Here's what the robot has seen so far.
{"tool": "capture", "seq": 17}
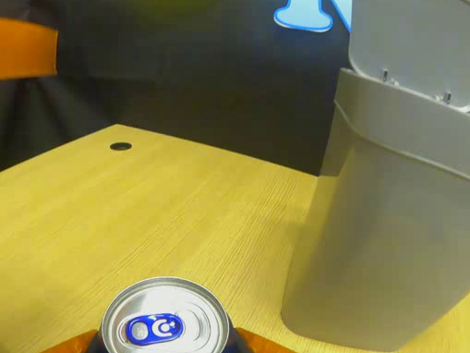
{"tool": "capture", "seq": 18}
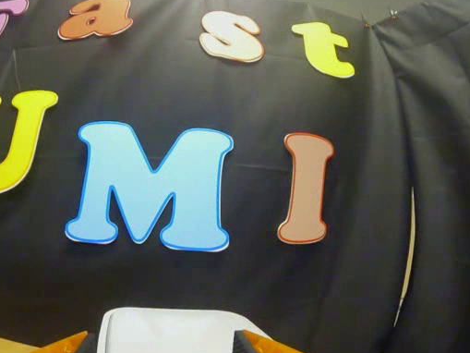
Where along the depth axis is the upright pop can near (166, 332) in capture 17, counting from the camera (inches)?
4.5
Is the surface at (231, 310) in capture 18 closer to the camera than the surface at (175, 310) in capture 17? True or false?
False
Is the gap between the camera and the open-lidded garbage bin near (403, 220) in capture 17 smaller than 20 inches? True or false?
True
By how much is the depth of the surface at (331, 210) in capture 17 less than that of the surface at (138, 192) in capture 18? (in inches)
12.8
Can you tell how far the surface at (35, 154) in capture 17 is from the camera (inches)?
29.3
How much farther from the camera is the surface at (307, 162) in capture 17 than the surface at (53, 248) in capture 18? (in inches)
5.8
